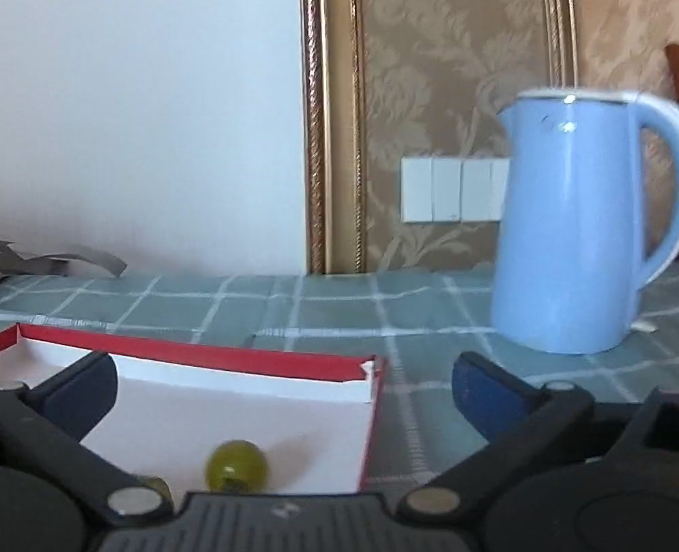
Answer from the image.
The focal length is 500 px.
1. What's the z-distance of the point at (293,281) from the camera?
0.630 metres or so.
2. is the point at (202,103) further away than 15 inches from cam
Yep
